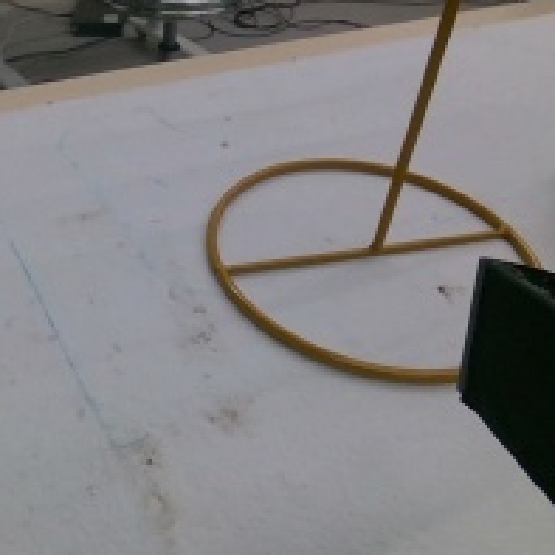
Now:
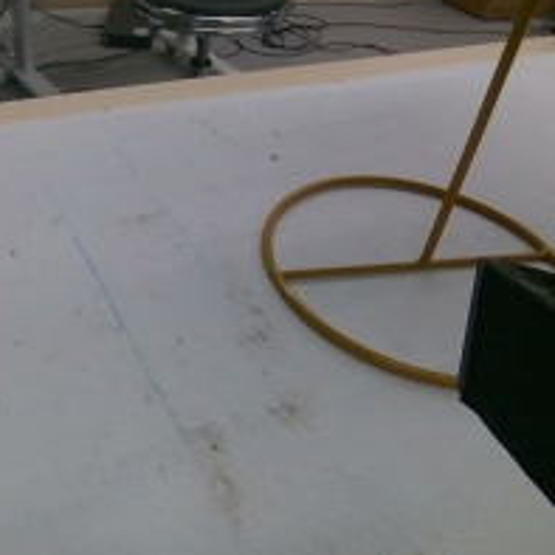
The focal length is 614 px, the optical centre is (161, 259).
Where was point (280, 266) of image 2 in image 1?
[224, 260]
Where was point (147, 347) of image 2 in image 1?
[82, 357]
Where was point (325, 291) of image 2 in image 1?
[272, 285]
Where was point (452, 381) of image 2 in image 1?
[402, 375]
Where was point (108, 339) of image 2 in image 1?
[40, 350]
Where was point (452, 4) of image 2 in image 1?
out of view
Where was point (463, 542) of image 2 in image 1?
[411, 550]
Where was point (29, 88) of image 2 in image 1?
out of view
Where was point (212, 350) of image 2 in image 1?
[151, 356]
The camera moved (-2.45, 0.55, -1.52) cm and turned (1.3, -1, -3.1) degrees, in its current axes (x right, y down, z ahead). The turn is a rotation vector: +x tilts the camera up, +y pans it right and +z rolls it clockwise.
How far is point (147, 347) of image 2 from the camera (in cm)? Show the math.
Same point in image 1: (82, 357)
Lens distortion: small
Without the rotation = (82, 357) rotated by (-1.3, 1, 3.1) degrees = (87, 367)
Shift in x = 87 - 147 = -60 px
Pixels from centre = 87 - 161 = -74 px
Depth = (focal length × move right - pixels from centre × move ahead) / shift = (614 × (-2.45) - (-74) × (-1.52)) / (-60) = (-1504.3 - 112.48) / (-60) = -1616.78 / (-60) = 26.9 cm
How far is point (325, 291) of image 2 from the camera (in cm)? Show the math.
Same point in image 1: (272, 285)
Lens distortion: small
Without the rotation = (272, 285) rotated by (-1.3, 1, 3.1) degrees = (281, 305)
Shift in x = 281 - 325 = -44 px
Pixels from centre = 281 - 161 = 120 px
Depth = (focal length × move right - pixels from centre × move ahead) / shift = (614 × (-2.45) - 120 × (-1.52)) / (-44) = (-1504.3 - (-182.4)) / (-44) = -1321.9 / (-44) = 30.0 cm
